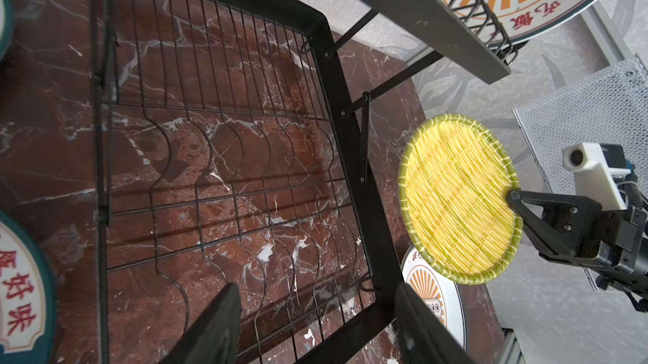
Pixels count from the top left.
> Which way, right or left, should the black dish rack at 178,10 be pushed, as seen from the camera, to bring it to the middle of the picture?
Right.
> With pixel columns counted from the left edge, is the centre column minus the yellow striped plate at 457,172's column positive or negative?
Negative.
